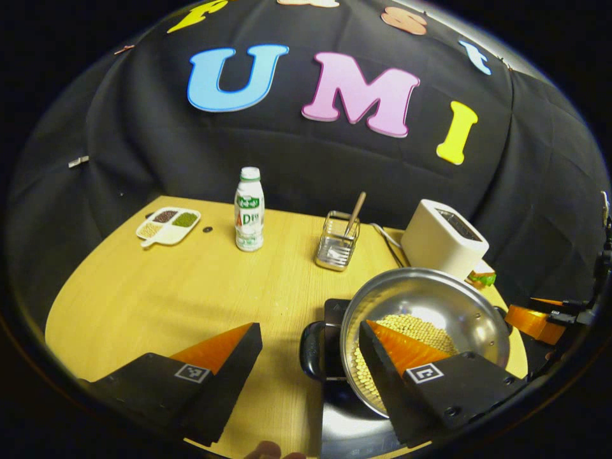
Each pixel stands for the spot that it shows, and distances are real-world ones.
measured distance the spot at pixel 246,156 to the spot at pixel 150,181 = 40 cm.
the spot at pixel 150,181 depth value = 59 cm.
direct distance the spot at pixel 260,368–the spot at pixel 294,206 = 58 cm.
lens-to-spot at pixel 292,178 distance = 66 cm.
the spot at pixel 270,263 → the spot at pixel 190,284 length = 18 cm.
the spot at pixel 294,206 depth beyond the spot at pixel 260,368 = 48 cm.
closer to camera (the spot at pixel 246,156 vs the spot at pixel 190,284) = The spot at pixel 190,284.
